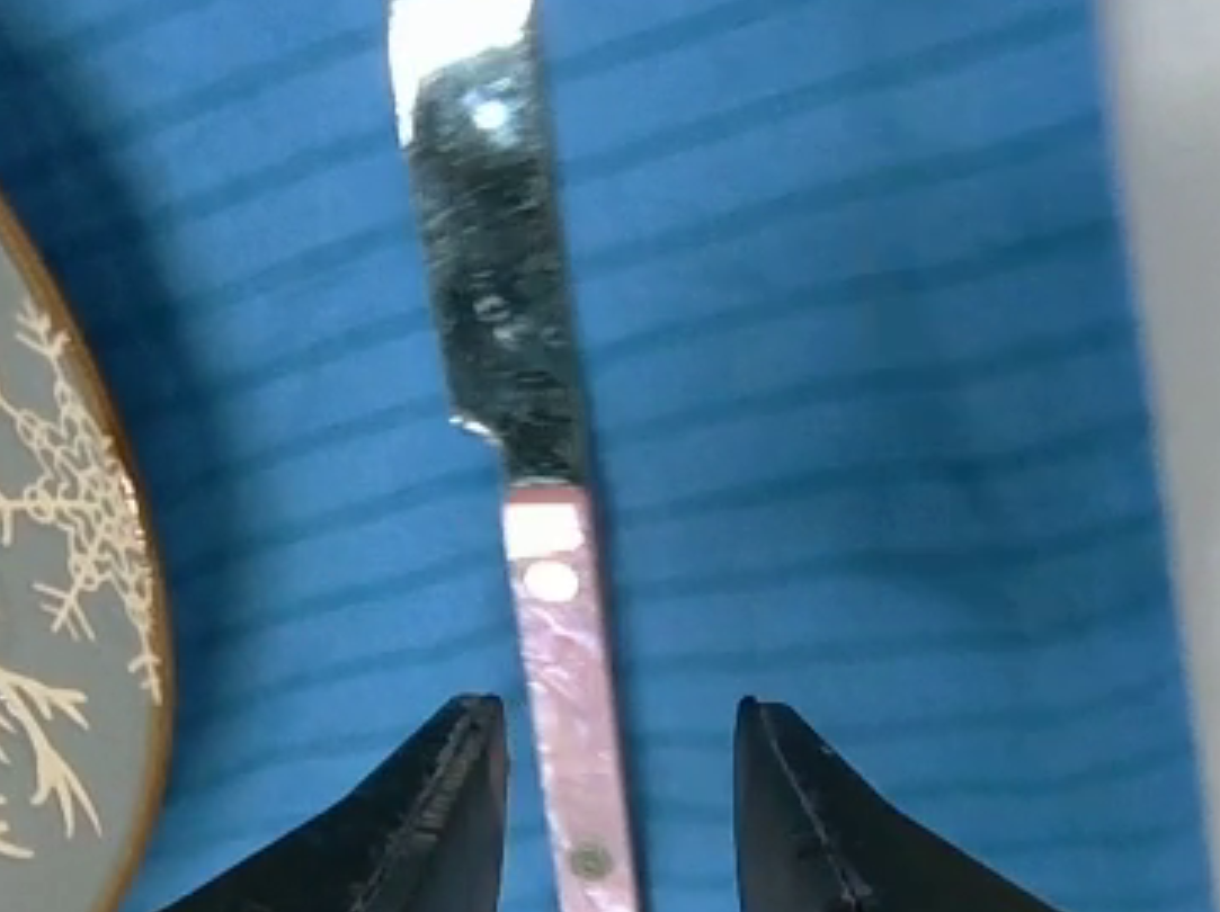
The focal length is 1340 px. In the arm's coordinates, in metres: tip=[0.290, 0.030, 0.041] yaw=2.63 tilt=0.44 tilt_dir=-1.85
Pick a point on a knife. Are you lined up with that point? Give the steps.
Knife: at (474, 140)
Spot straight below the gripper: (643, 587)
Offset right in the image ≈ -0.020 m
Offset up in the image ≈ 0.059 m
Image right, in the arm's axes = (cos(yaw), sin(yaw)) = (cos(2.63), sin(2.63)) = (-0.872, 0.490)
Image up, in the arm's axes = (-sin(yaw), cos(yaw)) = (-0.490, -0.872)
Move = offset right · image right + offset up · image up = -0.020 · (-0.872, 0.490) + 0.059 · (-0.490, -0.872) = (-0.011, -0.061) m
Target = tip + move = (0.290, 0.030) + (-0.011, -0.061) = (0.279, -0.031) m
Length of the move = √((-0.011)² + (-0.061)²) = 0.062 m
Lined up (within 0.02 m)? 0.062 ≥ 0.02, so no
